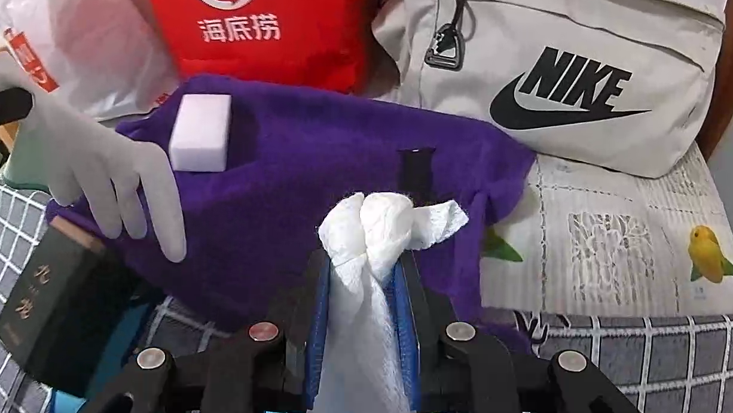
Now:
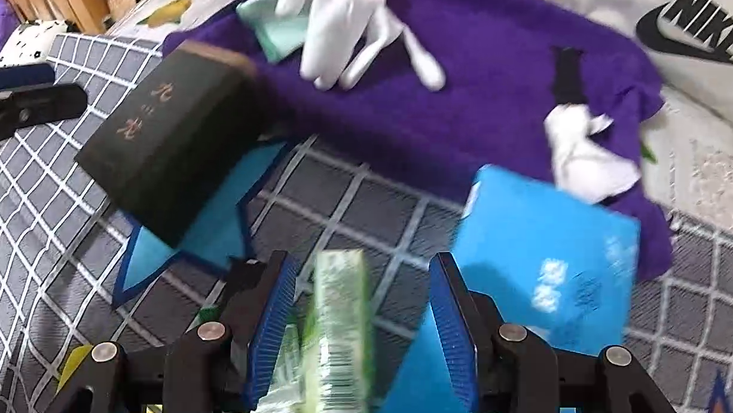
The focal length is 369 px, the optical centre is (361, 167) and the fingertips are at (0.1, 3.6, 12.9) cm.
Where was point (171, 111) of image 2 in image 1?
[50, 292]
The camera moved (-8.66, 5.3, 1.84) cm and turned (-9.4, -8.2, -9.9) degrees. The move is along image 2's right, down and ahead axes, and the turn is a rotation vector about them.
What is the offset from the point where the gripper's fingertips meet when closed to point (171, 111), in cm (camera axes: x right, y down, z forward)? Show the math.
In image 1: (50, 292)
Lens distortion: too large to triangulate
Estimated depth ≈ 19.7 cm
Right of the camera ≈ -11.3 cm
Down from the camera ≈ -3.3 cm
From the fingertips = (right, down, depth) − fingertips = (-11.3, -3.3, 19.7) − (0.1, 3.6, 12.9) = (-11.4, -6.9, 6.8) cm
Between the fingers? no
